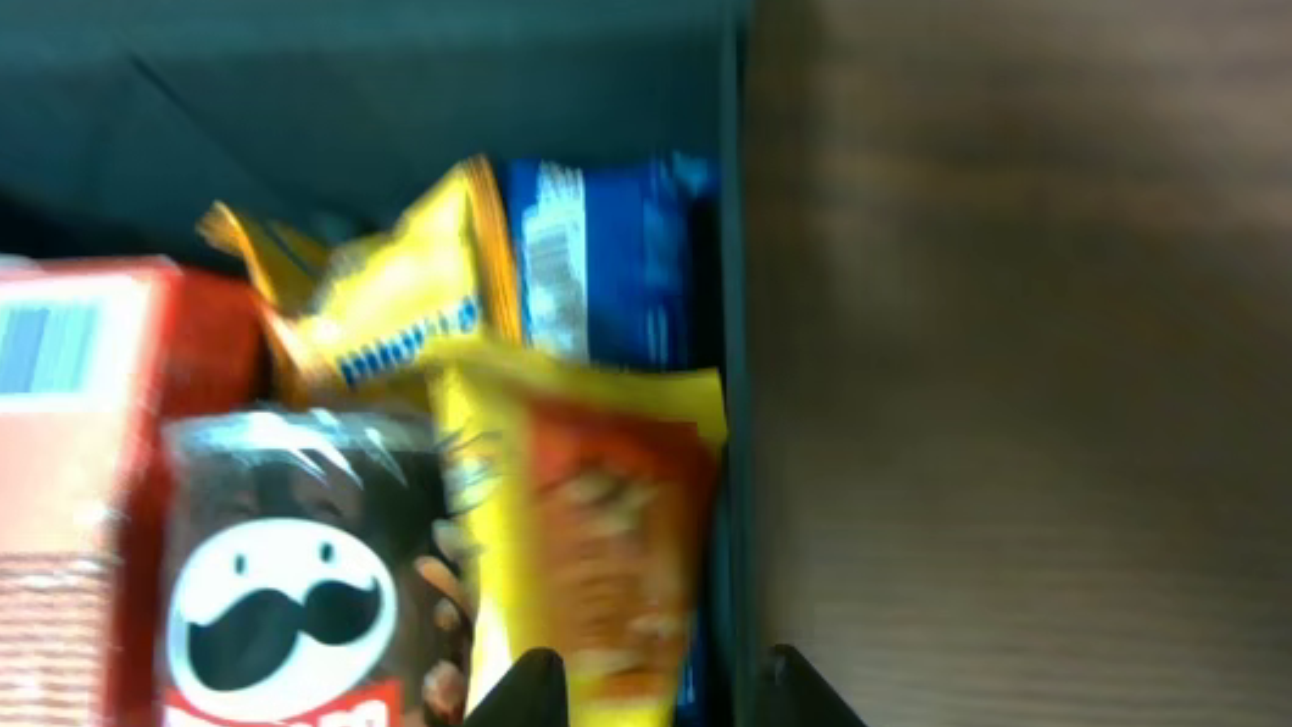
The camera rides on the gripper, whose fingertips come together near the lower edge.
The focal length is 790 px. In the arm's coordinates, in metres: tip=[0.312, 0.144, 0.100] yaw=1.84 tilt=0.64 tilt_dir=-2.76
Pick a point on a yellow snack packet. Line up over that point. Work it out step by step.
Yellow snack packet: at (586, 520)
Going straight down, the gripper lands at: (671, 670)
Gap right in the picture: about -0.014 m
Gap up in the picture: about 0.025 m
Picture right, in the arm's axes = (cos(yaw), sin(yaw)) = (cos(1.84), sin(1.84)) = (-0.266, 0.964)
Picture up, in the arm's axes = (-sin(yaw), cos(yaw)) = (-0.964, -0.266)
Move = gap right * picture right + gap up * picture up = -0.014 * (-0.266, 0.964) + 0.025 * (-0.964, -0.266) = (-0.020, -0.020) m
Target = tip + move = (0.312, 0.144) + (-0.020, -0.020) = (0.292, 0.124) m
Length of the move = sqrt((-0.020)^2 + (-0.020)^2) = 0.028 m
Lined up already (within 0.02 m)? 0.028 >= 0.02, so no
